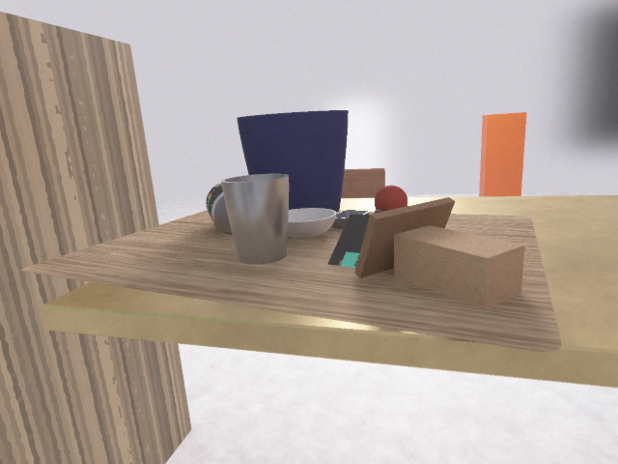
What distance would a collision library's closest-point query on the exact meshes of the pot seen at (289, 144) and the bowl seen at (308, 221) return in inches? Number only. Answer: 2.3
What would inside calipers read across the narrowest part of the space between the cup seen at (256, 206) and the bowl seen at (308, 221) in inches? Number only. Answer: 1.0
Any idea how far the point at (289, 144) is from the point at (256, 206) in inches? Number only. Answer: 9.4
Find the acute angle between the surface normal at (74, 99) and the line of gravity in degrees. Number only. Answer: 90
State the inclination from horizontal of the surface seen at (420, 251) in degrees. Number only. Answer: 90
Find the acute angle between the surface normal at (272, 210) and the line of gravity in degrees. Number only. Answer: 84
